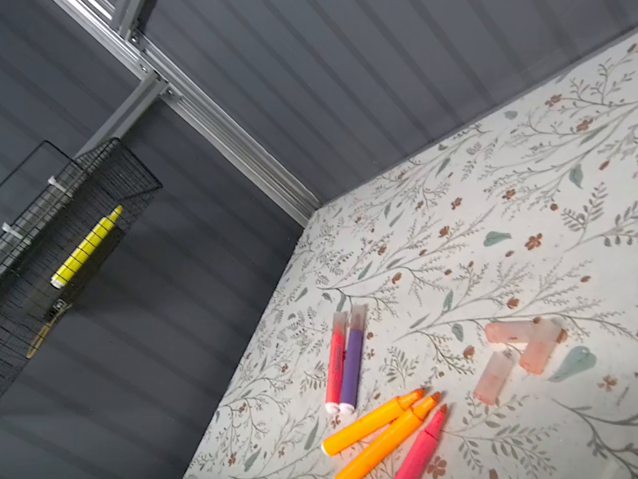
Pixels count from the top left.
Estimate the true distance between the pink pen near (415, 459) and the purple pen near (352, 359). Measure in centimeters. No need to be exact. 15cm
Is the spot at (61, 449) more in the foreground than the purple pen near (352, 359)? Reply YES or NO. NO
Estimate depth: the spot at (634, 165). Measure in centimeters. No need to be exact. 36cm
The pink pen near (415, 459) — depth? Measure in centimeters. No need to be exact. 34cm
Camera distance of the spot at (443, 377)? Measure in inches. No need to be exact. 15in
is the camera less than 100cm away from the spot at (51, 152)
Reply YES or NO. YES
